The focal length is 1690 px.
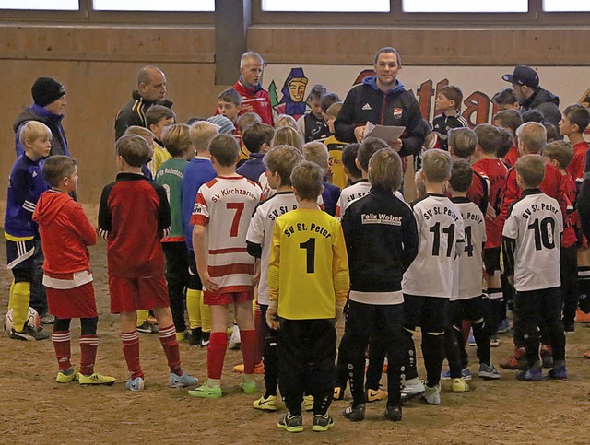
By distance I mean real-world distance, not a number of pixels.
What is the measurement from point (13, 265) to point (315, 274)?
4.45 metres

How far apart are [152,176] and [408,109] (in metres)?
2.12

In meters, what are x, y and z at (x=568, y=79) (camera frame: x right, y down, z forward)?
(3.23, -1.69, 19.98)

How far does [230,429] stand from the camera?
30.3 feet

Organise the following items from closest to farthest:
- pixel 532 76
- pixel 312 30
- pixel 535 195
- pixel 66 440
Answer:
pixel 66 440
pixel 535 195
pixel 532 76
pixel 312 30

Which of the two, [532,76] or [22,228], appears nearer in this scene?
[22,228]

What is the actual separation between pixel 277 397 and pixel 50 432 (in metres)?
1.49

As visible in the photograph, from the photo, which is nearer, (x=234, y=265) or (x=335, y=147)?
(x=234, y=265)

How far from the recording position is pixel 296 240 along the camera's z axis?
8.90 m

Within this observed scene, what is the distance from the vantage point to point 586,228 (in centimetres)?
1274

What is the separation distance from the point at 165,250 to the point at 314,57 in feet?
27.8

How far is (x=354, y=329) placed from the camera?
9.25 m

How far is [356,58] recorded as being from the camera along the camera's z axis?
20765 mm

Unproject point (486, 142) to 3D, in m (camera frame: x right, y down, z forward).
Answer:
(1.32, -0.55, 11.70)

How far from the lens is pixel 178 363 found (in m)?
10.7

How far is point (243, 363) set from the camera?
34.9 ft

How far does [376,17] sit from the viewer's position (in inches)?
838

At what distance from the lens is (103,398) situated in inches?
407

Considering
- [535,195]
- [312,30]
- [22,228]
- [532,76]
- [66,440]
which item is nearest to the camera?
[66,440]

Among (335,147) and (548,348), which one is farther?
(335,147)

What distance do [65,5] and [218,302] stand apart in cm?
1277

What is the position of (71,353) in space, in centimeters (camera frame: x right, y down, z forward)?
(-162, 95, 1225)

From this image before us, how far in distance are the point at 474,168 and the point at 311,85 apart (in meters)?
9.20
